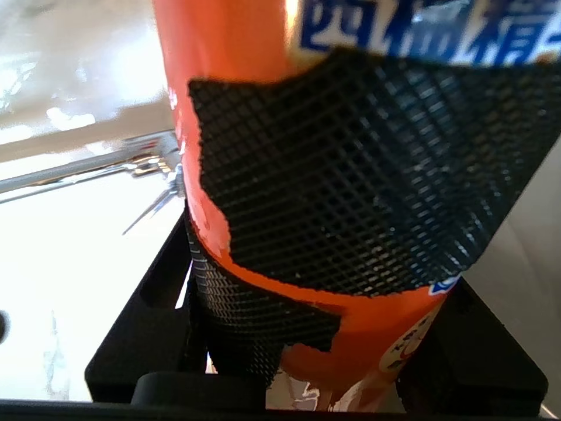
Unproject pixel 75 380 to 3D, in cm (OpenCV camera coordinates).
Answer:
(-32.9, 27.3, 58.4)

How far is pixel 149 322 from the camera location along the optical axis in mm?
82

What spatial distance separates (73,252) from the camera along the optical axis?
490mm

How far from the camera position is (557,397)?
15.96 inches

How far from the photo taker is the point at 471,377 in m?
0.076

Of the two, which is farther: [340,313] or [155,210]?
[155,210]

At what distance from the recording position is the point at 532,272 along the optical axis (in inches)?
15.14

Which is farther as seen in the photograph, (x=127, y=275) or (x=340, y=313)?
(x=127, y=275)

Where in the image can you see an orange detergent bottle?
(237, 58)

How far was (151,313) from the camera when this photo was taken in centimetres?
8.5

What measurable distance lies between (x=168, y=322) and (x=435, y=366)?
59mm

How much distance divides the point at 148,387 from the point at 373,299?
1.68 inches

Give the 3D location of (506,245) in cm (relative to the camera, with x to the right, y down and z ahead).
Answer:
(23.1, 3.6, 39.8)

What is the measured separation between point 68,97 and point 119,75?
0.060 m

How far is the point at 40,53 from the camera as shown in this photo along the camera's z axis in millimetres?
370

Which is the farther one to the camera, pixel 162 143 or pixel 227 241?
pixel 162 143

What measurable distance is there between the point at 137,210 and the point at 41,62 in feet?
0.673

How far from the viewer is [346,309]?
6.7 cm
